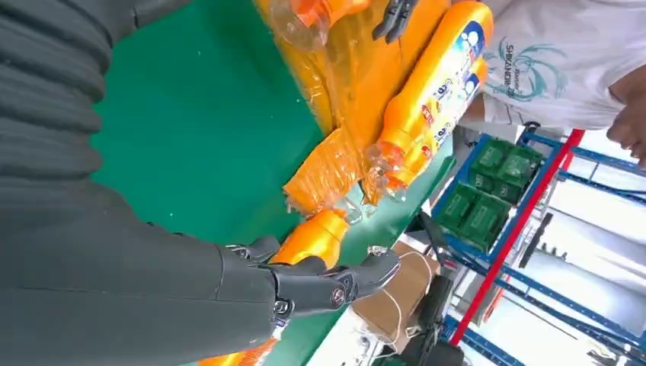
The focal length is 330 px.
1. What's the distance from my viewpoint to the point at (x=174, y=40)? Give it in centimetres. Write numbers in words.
twenty-six centimetres
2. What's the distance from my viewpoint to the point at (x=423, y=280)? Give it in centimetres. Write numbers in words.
seventy-six centimetres
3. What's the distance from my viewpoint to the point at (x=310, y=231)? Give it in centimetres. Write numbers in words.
forty-five centimetres
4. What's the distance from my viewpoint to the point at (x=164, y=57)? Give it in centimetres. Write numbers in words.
twenty-six centimetres
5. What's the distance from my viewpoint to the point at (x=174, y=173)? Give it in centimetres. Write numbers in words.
thirty-one centimetres
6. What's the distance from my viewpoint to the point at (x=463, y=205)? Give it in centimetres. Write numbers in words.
two hundred fifty centimetres
